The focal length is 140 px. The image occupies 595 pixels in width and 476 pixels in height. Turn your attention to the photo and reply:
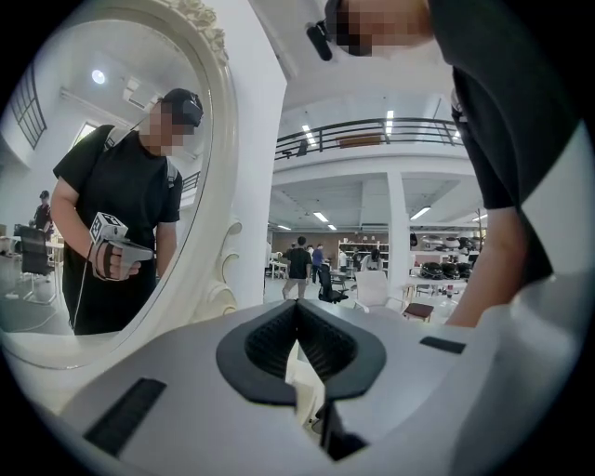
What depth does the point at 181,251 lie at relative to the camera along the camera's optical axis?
178 mm

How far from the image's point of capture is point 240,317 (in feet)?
0.256

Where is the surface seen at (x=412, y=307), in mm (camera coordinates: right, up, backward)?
(1460, -914, -1355)

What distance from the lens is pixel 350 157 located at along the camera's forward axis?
2.009 metres

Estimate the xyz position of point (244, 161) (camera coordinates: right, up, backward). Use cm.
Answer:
(-12.3, 17.3, -29.6)

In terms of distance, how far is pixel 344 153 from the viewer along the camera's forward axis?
2.044m

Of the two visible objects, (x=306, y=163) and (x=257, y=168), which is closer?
(x=257, y=168)

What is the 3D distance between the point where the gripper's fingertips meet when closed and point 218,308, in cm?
20.0

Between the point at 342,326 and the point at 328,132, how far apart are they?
132.06 inches

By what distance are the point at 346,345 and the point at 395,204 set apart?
7.053 feet

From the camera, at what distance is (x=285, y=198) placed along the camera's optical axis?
339.6cm

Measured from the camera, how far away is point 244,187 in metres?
0.306

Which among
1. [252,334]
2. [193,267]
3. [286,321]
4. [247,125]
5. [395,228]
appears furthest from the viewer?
[395,228]

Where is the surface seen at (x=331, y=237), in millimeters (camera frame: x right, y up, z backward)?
(1171, -86, -4613)

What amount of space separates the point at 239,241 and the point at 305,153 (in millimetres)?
2852

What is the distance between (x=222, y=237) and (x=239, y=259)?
0.281 feet

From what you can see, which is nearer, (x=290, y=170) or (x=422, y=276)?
(x=422, y=276)

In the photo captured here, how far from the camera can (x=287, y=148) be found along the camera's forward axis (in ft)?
9.354

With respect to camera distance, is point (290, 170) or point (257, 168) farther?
point (290, 170)

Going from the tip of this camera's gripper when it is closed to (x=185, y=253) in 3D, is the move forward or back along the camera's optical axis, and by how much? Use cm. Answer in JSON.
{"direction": "forward", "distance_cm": 6.5}

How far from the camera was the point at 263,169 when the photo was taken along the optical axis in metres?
0.400

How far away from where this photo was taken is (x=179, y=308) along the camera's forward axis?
5.84 inches

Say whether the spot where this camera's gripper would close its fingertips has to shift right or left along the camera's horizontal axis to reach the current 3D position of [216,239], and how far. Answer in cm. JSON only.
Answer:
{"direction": "left", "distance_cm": 13.8}

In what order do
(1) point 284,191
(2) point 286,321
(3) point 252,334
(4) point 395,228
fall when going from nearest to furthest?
1. (3) point 252,334
2. (2) point 286,321
3. (4) point 395,228
4. (1) point 284,191

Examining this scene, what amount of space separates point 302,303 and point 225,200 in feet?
0.688

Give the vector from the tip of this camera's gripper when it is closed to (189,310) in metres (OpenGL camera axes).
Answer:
(-0.164, -0.056, -0.050)

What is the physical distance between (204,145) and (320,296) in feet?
9.801
